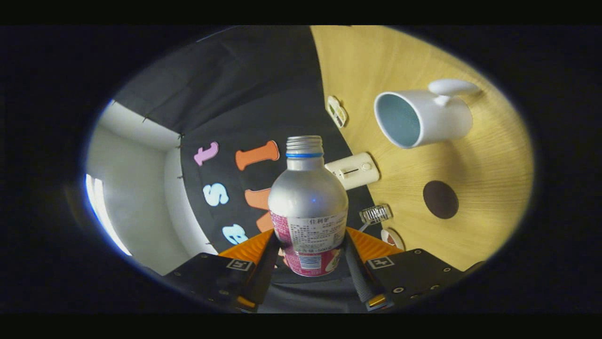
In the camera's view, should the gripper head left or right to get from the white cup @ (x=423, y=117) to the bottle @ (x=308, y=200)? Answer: Left.
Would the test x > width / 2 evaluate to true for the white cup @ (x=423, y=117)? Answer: Yes.
